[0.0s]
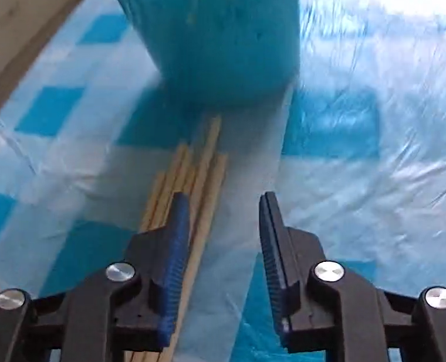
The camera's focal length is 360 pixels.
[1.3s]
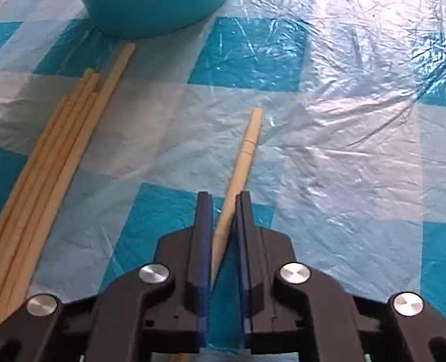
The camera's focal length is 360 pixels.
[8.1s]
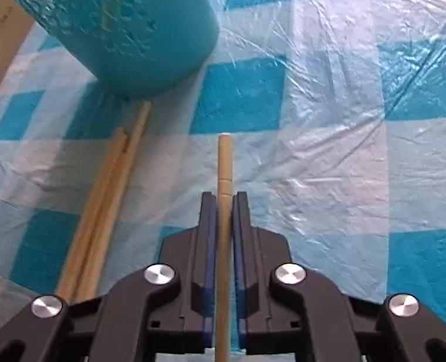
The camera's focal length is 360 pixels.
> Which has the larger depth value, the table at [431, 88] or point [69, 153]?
Point [69, 153] is deeper.
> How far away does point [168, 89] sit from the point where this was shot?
23.6 cm from the camera.
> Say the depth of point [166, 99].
Looks like 23.2 cm.
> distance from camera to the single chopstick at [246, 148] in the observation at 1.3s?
The depth is 14.9 cm.
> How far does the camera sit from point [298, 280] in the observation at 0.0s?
Estimated at 8.3 cm.
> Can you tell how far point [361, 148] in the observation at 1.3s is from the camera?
Point [361, 148] in the observation at 1.3s sits about 13.9 cm away.
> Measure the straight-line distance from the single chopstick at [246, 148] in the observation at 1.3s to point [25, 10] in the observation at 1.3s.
approx 23.9 cm
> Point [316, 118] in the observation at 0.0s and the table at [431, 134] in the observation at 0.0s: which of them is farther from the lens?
Farther: point [316, 118] in the observation at 0.0s
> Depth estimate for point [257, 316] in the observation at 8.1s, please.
Somewhere near 7.8 cm.
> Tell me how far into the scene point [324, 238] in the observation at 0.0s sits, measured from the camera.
That's 16.5 cm.
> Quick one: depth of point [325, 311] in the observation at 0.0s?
I'd estimate 7.6 cm.
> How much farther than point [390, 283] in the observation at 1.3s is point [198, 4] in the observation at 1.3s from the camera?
I'd say 7.7 cm.
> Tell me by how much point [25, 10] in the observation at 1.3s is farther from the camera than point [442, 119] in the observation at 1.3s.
About 11.2 cm further away.
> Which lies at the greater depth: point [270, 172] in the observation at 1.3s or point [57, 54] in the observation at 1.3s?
Point [57, 54] in the observation at 1.3s, it's more distant.
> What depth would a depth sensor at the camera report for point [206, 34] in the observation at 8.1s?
Somewhere near 22.6 cm.
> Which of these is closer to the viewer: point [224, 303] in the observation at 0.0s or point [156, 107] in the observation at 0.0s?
Point [224, 303] in the observation at 0.0s is nearer.
